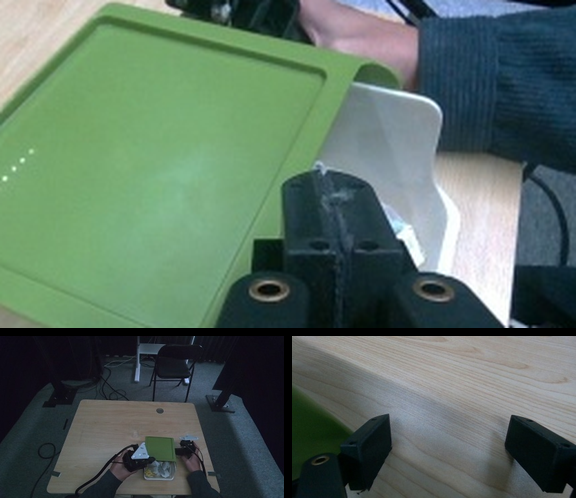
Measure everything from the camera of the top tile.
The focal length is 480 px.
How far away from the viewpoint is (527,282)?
41.1 centimetres

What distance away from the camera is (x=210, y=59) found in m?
0.202

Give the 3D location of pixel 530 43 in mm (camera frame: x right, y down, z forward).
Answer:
(140, -69, 286)

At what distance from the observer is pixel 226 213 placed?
155 mm

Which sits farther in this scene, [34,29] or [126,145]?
[34,29]

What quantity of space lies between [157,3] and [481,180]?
317 mm

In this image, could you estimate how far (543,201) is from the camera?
102.1 centimetres

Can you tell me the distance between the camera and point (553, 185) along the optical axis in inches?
41.01

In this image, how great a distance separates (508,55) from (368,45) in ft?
0.265

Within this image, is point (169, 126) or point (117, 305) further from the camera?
point (169, 126)

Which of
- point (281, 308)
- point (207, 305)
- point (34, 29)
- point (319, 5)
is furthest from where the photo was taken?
point (34, 29)

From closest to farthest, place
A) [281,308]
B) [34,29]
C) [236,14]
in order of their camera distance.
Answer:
[281,308], [236,14], [34,29]

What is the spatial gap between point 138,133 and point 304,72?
0.224ft

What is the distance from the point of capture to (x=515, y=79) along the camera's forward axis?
284mm

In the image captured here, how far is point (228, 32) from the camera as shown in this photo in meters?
0.207

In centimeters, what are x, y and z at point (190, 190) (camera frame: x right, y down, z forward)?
(-3.3, 0.9, 16.1)

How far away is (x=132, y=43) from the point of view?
0.689ft

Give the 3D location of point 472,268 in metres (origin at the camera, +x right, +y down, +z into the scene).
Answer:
(0.106, 0.060, 0.277)

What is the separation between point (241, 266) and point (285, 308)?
7.3 centimetres

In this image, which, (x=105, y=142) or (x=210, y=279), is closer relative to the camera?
(x=210, y=279)

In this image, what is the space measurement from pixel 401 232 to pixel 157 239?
121 millimetres

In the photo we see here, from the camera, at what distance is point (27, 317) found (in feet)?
0.427

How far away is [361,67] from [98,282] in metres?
0.126
